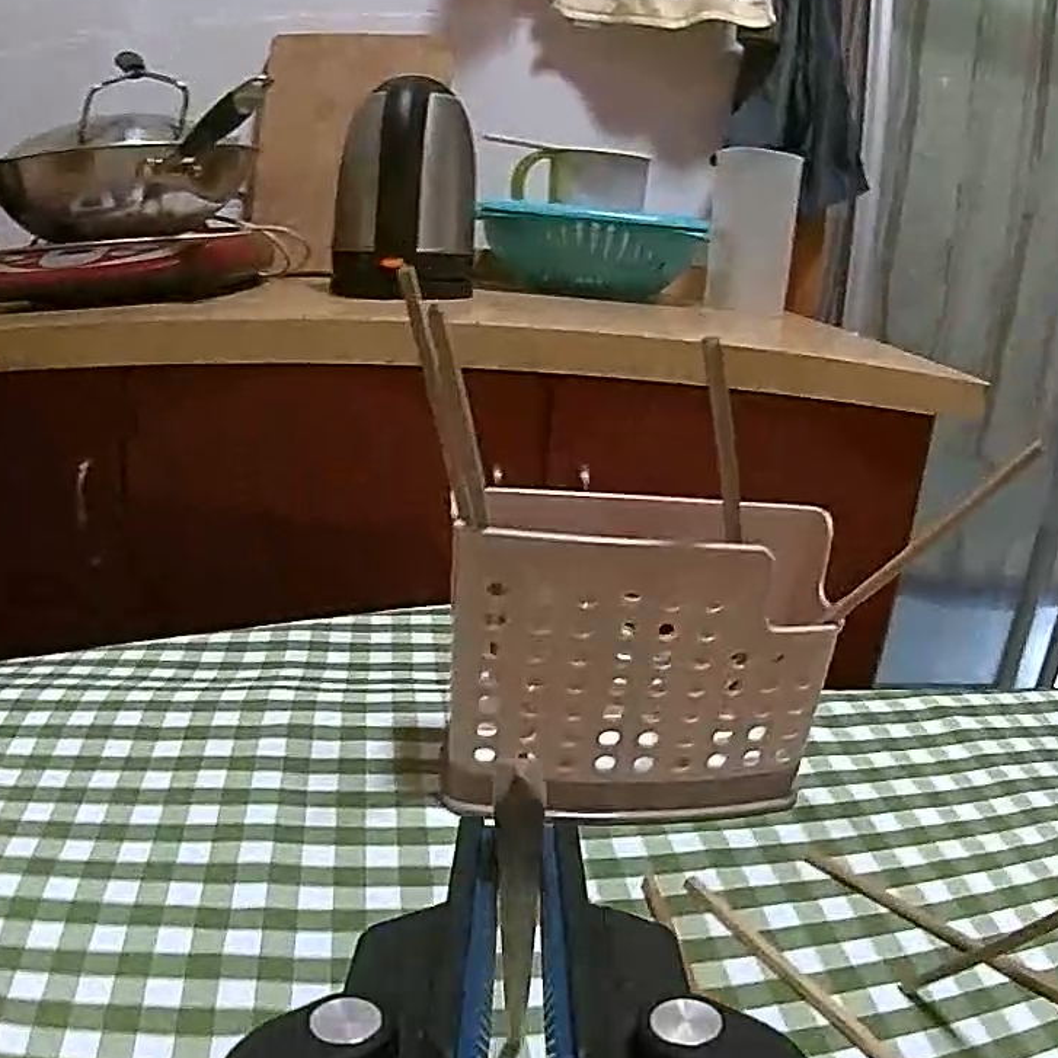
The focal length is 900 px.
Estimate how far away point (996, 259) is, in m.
1.484
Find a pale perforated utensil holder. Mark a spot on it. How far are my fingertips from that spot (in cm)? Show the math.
Where the fingertips would meet: pixel (516, 861), depth ≈ 13.1 cm
Pale perforated utensil holder: pixel (636, 662), depth ≈ 39.6 cm
Forward = object depth − fingertip depth = 39.6 − 13.1 = 26.5 cm
Right of the fingertips ≈ 5.3 cm
Down from the fingertips ≈ -1.9 cm
Total distance = √(forward² + right² + down²) = √(26.5² + 5.3² + (-1.9)²) = 27.1 cm
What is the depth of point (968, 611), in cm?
176.9
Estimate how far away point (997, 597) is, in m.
1.742
